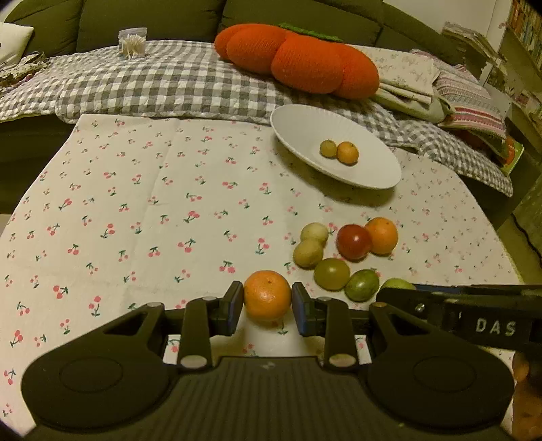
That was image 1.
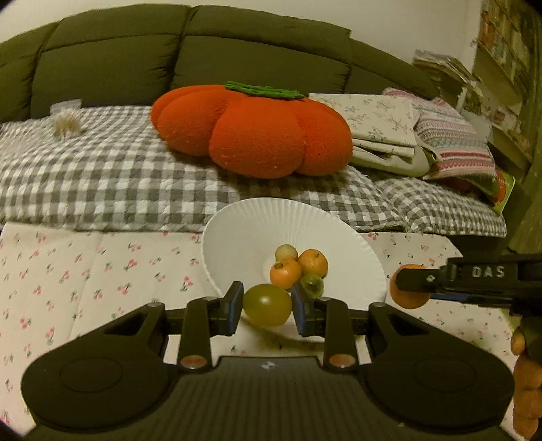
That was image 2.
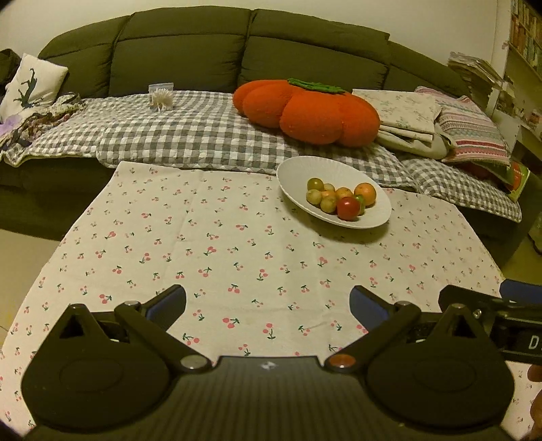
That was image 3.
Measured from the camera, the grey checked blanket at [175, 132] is 466 millimeters away.
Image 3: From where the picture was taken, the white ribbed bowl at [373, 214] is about 396 millimeters away.
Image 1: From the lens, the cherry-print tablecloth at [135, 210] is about 230 millimeters away.
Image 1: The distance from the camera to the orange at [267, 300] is 148 millimeters.
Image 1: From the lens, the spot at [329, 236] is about 262 millimeters away.
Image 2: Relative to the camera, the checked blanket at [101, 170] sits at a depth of 288 millimeters.
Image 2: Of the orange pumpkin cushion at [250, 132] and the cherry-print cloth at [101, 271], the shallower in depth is the cherry-print cloth.
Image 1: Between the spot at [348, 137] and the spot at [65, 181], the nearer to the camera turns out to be the spot at [65, 181].
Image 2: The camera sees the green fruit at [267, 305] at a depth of 146 millimeters.
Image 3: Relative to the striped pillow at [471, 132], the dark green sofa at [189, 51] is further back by 195 millimeters.
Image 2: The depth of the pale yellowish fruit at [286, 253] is 283 millimeters.
